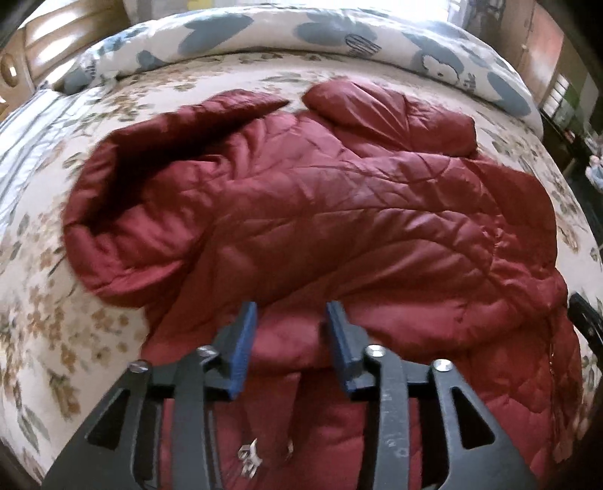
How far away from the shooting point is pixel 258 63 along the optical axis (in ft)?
1.416

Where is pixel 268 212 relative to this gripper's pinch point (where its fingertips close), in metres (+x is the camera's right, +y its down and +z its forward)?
(-0.012, -0.054, 0.001)

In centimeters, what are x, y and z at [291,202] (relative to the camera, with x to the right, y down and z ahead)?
(0.1, -2.5, 13.2)

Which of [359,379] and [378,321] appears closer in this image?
[359,379]

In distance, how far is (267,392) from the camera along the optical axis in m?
0.101

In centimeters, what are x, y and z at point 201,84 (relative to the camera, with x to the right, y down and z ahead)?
(-18.1, -32.8, 36.4)

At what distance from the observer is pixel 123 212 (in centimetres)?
13.7

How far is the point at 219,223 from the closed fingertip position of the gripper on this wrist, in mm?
65

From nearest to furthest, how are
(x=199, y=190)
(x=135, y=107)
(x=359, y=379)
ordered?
(x=359, y=379) → (x=199, y=190) → (x=135, y=107)

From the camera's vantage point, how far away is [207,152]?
18.4 cm

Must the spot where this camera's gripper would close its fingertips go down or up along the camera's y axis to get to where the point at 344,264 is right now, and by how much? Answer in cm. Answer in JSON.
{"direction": "up", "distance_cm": 2.5}

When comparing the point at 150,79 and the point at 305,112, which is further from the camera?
the point at 150,79

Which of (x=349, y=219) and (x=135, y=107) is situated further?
(x=135, y=107)

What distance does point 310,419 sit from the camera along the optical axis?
3.77 inches

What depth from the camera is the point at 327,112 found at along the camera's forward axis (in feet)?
0.755

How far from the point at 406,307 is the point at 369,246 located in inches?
1.58

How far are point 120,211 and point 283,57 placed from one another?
0.578 meters

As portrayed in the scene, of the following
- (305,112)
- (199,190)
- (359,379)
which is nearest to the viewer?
(359,379)

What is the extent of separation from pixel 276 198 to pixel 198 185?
6.2 centimetres

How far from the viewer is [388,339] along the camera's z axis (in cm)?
10.4

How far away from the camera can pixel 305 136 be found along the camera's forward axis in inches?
7.91

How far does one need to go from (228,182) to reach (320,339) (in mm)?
120

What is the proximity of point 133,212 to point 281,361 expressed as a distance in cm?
14.0

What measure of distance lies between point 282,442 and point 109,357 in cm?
15.7

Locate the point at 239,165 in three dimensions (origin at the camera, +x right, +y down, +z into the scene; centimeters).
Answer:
(-4.0, -6.3, 17.1)

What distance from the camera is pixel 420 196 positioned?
13.9 cm

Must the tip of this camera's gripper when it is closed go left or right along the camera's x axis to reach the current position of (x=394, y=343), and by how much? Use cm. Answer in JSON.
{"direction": "right", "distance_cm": 5.4}
